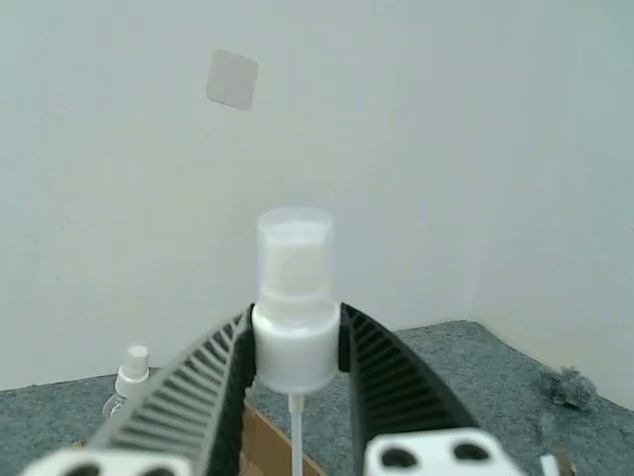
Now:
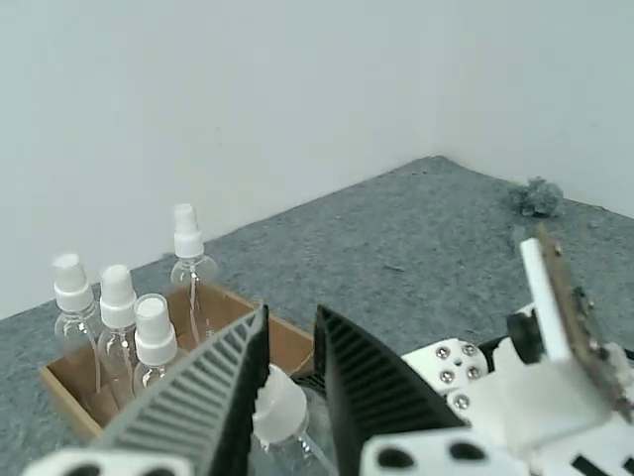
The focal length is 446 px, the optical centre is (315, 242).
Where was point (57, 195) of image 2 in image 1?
[129, 283]
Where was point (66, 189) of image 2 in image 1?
[138, 280]
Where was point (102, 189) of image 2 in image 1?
[167, 286]
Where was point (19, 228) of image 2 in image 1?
[87, 304]
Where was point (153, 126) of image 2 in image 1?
[227, 242]
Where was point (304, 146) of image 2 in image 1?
[351, 285]
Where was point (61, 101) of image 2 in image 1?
[162, 208]
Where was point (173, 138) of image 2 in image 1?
[241, 255]
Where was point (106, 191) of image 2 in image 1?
[170, 288]
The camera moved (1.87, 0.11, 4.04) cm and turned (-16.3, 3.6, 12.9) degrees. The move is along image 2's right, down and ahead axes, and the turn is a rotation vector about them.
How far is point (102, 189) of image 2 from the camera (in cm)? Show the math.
Match in image 1: (167, 286)
Lens distortion: small
Corrected for the turn = (167, 286) rotated by (16.3, -3.6, -12.9) degrees = (134, 195)
Disparity in x = 134 - 102 = 32 px
Pixels from centre = 134 - 315 = -181 px
Depth = (focal length × move right - pixels from centre × move ahead) / disparity = (446 × 1.87 - (-181) × 4.04) / 32 = (834.02 - (-731.24)) / 32 = 1565.26 / 32 = 48.9 cm
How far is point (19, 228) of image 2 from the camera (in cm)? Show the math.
Match in image 1: (87, 304)
Lens distortion: small
Corrected for the turn = (87, 304) rotated by (16.3, -3.6, -12.9) degrees = (60, 231)
Disparity in x = 60 - 19 = 41 px
Pixels from centre = 60 - 315 = -255 px
Depth = (focal length × move right - pixels from centre × move ahead) / disparity = (446 × 1.87 - (-255) × 4.04) / 41 = (834.02 - (-1030.2)) / 41 = 1864.22 / 41 = 45.5 cm
